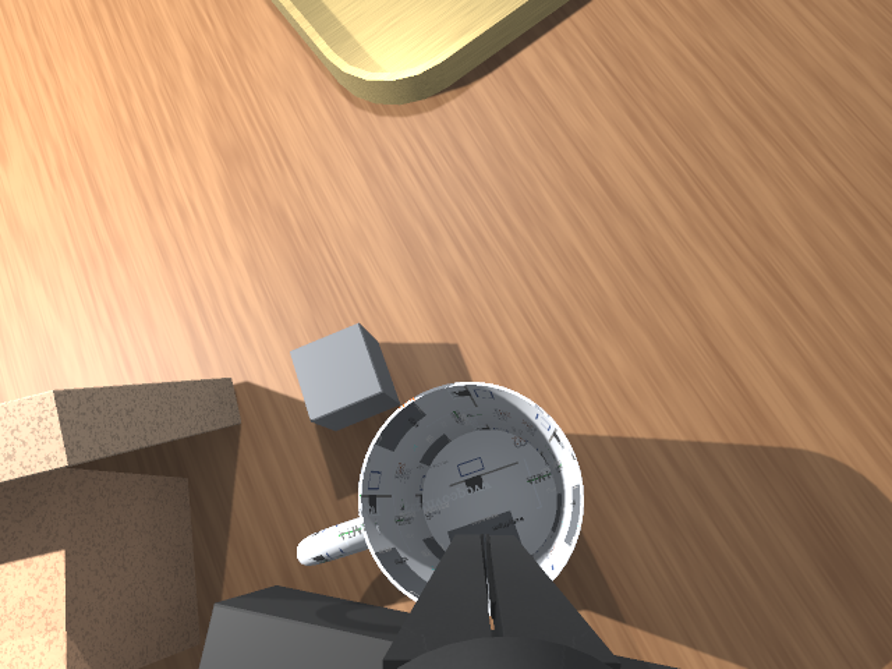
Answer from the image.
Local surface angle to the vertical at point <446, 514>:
90 deg
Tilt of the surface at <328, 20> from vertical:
90 deg
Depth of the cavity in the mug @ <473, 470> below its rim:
0.078 meters
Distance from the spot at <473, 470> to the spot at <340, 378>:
0.073 meters
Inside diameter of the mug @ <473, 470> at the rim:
0.071 meters
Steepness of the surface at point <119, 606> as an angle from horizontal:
90 deg
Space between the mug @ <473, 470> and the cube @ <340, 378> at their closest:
0.027 meters
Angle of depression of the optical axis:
72 deg
